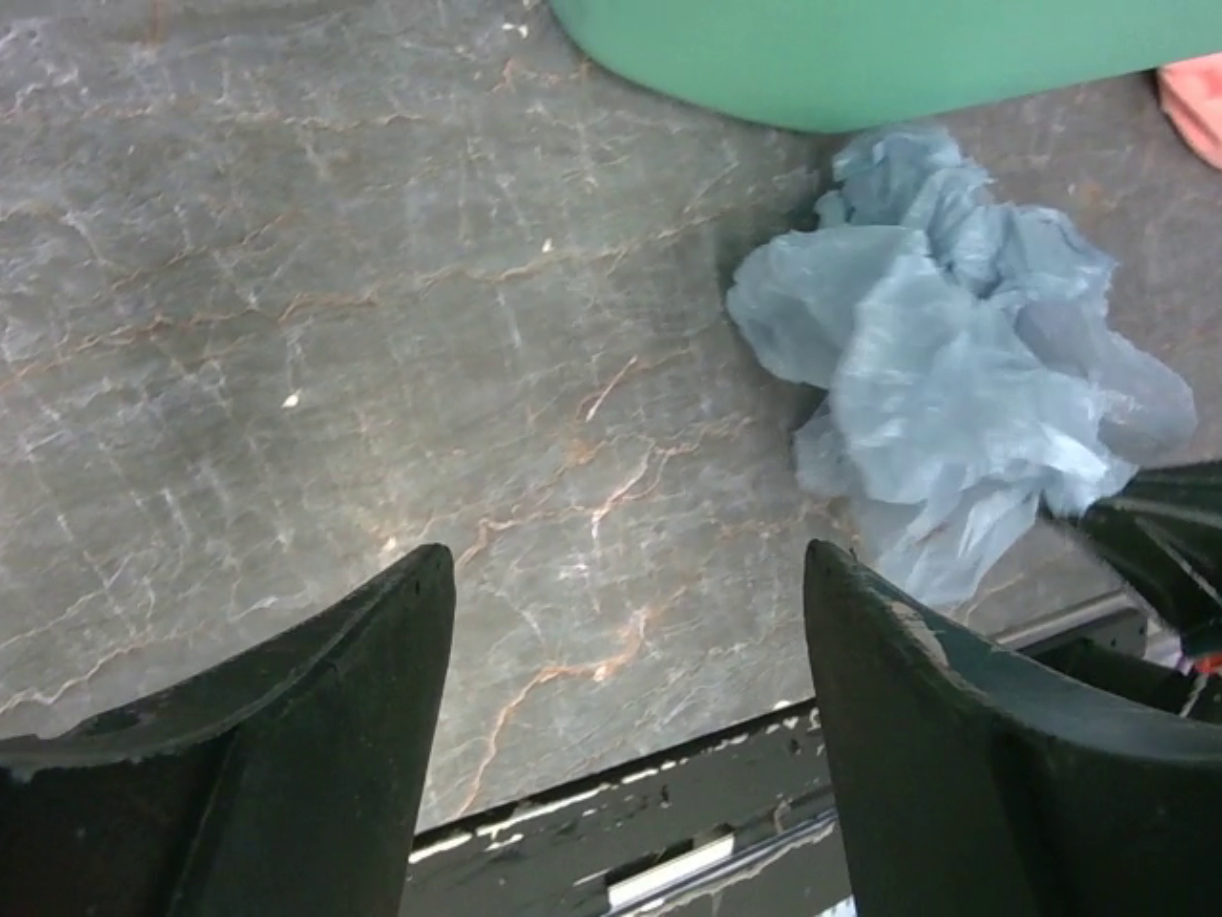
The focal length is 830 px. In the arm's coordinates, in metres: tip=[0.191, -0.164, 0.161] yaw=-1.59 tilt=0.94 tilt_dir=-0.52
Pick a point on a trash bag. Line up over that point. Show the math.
Trash bag: at (923, 306)
Going straight down, the gripper lands at: (374, 482)
Offset right in the picture ≈ 0.176 m
Offset up in the picture ≈ 0.059 m
Picture right, in the arm's axes = (cos(yaw), sin(yaw)) = (cos(-1.59), sin(-1.59)) = (-0.019, -1.000)
Picture up, in the arm's axes = (-sin(yaw), cos(yaw)) = (1.000, -0.019)
Move = offset right * picture right + offset up * picture up = 0.176 * (-0.019, -1.000) + 0.059 * (1.000, -0.019) = (0.056, -0.177) m
Target = tip + move = (0.191, -0.164) + (0.056, -0.177) = (0.247, -0.341) m
Distance to move = sqrt(0.056^2 + (-0.177)^2) = 0.186 m
Lined up before the move (within 0.02 m)? 0.186 >= 0.02, so no
